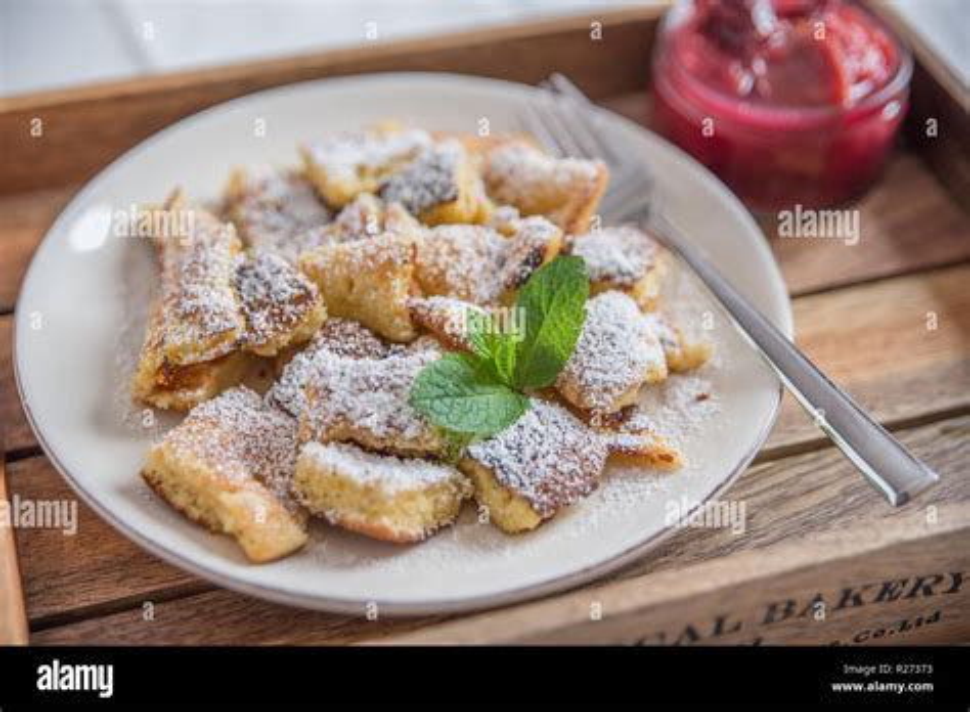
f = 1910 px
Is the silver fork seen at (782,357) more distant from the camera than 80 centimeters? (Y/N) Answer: N
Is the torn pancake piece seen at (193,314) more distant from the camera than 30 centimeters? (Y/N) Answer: Y
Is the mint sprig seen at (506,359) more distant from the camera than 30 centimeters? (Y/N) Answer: Y
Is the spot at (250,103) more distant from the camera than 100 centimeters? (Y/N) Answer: N
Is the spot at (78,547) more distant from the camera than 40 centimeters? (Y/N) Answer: Y
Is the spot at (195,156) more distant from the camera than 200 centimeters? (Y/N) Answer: N
